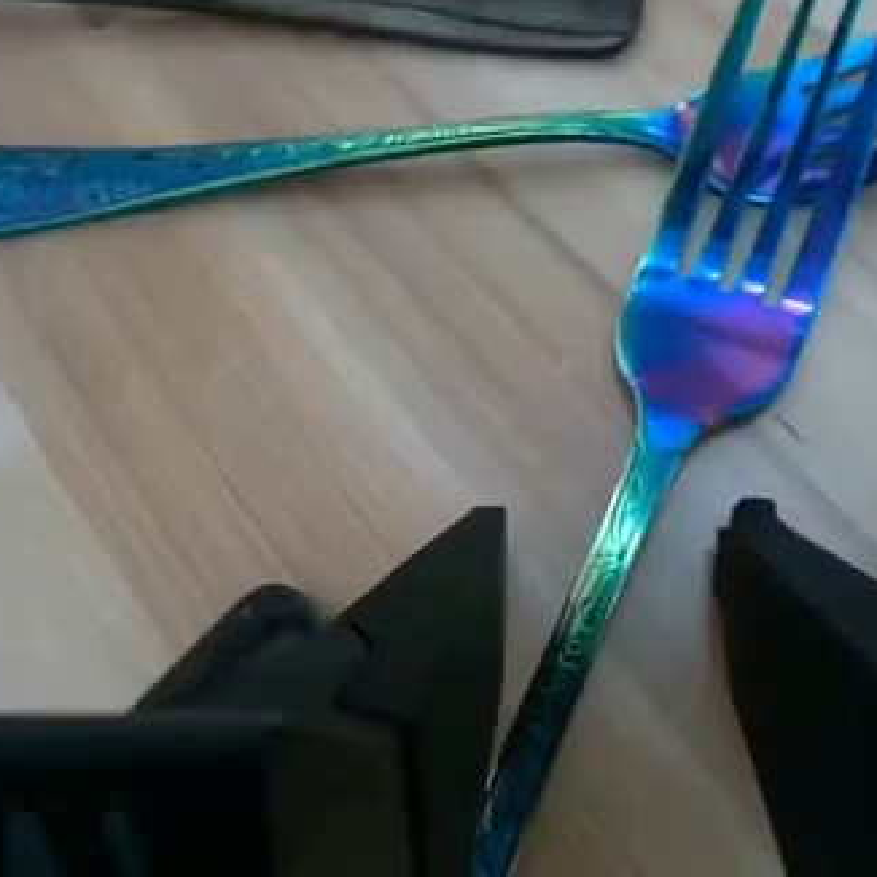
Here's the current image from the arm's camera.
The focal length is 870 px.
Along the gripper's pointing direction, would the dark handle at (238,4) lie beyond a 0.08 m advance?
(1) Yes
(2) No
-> (2)
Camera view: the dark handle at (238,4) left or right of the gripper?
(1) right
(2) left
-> (2)
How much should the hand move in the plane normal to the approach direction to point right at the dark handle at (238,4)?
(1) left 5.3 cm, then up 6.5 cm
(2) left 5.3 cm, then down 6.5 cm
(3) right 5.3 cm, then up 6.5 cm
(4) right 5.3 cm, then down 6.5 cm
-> (1)
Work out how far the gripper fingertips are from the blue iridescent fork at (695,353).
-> 2.6 cm.
